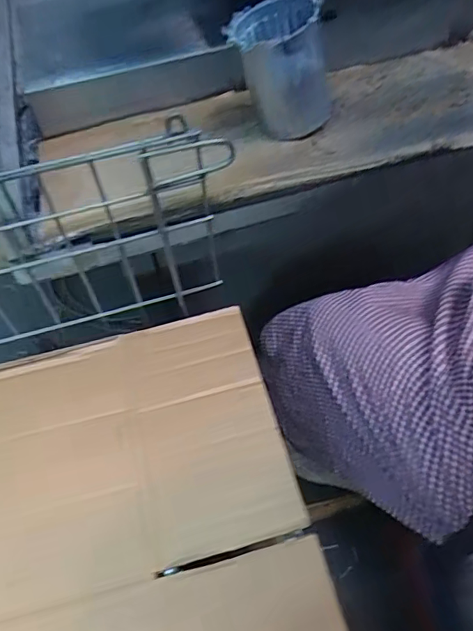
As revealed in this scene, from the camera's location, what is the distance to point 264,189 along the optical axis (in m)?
0.562

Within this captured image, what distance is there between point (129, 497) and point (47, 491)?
86 millimetres

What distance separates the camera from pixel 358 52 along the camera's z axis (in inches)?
25.53

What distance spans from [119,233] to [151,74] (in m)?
0.224

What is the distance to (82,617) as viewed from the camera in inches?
17.68

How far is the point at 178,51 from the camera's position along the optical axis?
0.639 meters

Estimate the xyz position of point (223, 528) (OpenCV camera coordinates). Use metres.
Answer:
(-0.013, 0.209, 0.485)

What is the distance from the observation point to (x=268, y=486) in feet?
1.668

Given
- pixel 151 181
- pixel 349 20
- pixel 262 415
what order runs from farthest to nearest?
pixel 349 20 → pixel 262 415 → pixel 151 181

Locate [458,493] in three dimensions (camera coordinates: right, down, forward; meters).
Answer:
(0.205, 0.164, 0.458)

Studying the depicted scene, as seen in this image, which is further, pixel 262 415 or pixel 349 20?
pixel 349 20

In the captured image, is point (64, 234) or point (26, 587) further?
point (64, 234)

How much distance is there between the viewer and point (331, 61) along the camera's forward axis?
642mm

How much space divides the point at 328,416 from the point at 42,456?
36.9cm

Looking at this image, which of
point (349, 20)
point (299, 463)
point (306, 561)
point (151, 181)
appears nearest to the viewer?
point (306, 561)

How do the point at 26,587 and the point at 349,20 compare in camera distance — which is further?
the point at 349,20

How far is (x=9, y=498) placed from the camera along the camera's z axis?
51.6 centimetres

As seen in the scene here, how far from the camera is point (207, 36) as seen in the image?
639 millimetres

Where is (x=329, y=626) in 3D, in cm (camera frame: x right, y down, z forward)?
(7.9, 26.6, 41.7)

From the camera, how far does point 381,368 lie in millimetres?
578

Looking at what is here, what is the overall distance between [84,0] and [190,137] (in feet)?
1.396

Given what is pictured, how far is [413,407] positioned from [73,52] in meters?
0.612

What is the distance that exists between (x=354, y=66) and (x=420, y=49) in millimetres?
99
